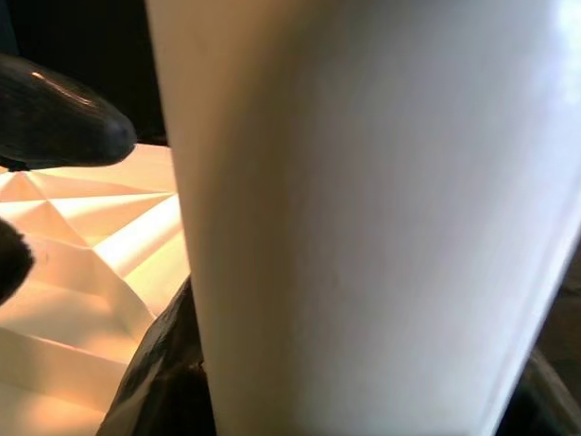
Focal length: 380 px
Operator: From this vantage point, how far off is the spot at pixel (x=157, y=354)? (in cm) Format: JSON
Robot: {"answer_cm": 6.2}
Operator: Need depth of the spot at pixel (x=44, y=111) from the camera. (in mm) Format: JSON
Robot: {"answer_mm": 98}
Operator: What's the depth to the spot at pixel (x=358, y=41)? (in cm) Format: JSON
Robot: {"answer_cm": 3.9}
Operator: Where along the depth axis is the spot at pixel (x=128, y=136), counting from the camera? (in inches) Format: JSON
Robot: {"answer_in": 4.3}
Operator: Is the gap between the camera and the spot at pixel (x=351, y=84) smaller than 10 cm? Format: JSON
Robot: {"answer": true}
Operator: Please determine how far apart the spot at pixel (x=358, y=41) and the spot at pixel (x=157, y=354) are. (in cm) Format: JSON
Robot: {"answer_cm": 5.4}
